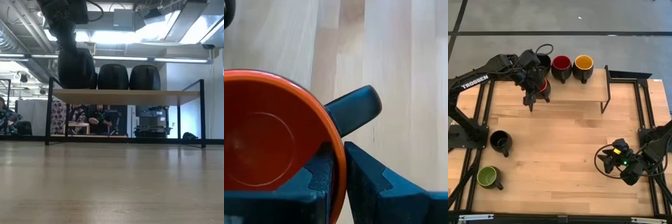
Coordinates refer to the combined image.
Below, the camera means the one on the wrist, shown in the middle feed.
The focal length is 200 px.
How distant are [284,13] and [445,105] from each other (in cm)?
31.7

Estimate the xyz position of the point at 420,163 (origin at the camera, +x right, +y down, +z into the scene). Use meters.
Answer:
(0.142, 0.088, 0.353)

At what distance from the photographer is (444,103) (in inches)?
14.99

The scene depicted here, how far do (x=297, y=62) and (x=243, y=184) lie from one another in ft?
0.405

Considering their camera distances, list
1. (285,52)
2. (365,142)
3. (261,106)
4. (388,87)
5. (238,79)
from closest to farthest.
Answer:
(238,79) → (261,106) → (285,52) → (365,142) → (388,87)

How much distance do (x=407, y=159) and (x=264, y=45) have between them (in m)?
0.287

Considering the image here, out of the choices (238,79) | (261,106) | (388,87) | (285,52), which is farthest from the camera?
(388,87)

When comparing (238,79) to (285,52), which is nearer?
(238,79)

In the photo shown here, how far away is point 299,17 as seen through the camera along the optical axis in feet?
0.687

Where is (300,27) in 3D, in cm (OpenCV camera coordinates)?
(-3.7, -8.8, 20.8)

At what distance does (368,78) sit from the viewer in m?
0.367

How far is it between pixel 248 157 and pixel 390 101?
0.285 metres

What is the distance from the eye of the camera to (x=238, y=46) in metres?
0.194

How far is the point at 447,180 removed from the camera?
355 mm

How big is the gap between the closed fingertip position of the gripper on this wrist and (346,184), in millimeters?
24

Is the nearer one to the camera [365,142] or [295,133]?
[295,133]

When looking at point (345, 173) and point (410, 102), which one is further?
point (410, 102)

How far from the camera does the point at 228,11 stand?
154mm

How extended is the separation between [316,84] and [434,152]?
234 mm

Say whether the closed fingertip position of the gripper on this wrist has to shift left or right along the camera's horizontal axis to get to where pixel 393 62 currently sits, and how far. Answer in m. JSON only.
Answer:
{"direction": "right", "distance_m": 0.104}

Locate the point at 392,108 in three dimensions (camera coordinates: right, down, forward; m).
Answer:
(0.099, -0.006, 0.364)

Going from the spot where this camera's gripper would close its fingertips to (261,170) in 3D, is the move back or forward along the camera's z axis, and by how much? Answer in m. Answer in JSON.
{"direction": "forward", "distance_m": 0.023}

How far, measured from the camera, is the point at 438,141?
36.5 cm

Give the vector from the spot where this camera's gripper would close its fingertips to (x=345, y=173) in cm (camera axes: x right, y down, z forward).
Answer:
(0.4, 0.7, -2.2)

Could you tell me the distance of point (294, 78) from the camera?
19.7cm

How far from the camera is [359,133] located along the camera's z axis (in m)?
0.346

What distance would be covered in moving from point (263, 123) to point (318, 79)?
0.229 metres
